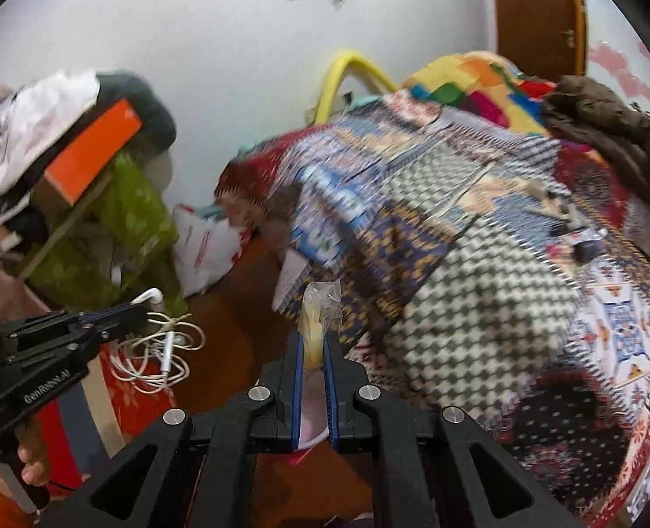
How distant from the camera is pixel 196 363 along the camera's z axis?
30.35 inches

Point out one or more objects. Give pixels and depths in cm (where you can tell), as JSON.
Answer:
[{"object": "patchwork quilt", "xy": [470, 255], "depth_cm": 30.4}, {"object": "white plastic bag", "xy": [203, 251], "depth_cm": 87.8}, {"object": "orange box", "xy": [96, 149], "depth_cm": 35.8}, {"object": "crumpled clear plastic wrapper", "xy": [319, 310]}]

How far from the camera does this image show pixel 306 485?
51.3cm

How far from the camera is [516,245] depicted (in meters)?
0.30

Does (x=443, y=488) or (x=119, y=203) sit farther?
(x=119, y=203)

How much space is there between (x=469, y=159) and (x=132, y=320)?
0.55m

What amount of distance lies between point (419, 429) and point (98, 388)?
62.8 centimetres

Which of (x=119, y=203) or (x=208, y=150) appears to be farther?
(x=208, y=150)

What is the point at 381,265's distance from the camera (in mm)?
361

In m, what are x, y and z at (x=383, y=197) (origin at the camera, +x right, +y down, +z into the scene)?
(0.086, -0.097, 0.386)

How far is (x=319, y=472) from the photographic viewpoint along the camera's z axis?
0.53 meters

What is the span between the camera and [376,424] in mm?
65

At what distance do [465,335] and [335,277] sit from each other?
0.20 metres

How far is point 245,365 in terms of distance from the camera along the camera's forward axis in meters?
0.75

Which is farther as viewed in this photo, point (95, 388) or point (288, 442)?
point (95, 388)

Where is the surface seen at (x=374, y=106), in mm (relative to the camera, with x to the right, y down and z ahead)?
(141, -429, 645)

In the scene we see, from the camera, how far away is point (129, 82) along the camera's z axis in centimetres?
45.1

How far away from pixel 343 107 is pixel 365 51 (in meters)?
0.37
